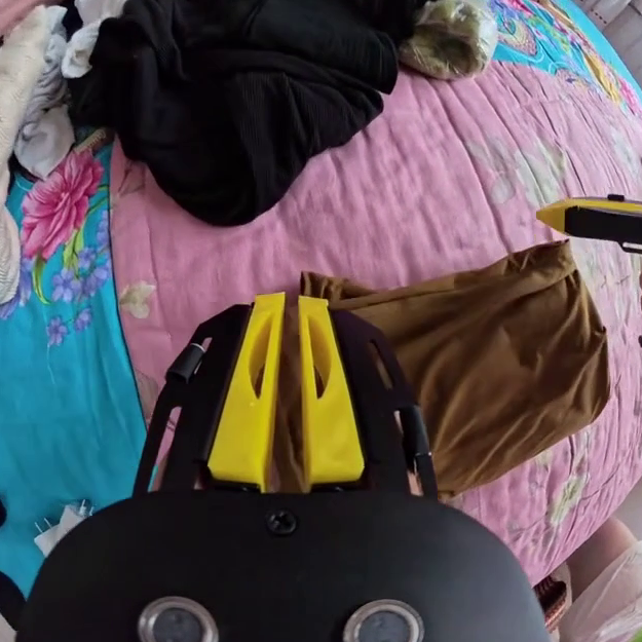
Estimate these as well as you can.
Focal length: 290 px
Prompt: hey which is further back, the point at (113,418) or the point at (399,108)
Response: The point at (399,108)

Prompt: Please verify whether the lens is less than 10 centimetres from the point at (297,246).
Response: No

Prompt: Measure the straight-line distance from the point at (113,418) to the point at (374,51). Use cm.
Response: 40.9 centimetres

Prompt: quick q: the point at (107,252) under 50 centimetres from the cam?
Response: Yes

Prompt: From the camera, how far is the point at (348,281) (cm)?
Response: 23.0 centimetres

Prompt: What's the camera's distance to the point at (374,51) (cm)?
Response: 18.9 centimetres

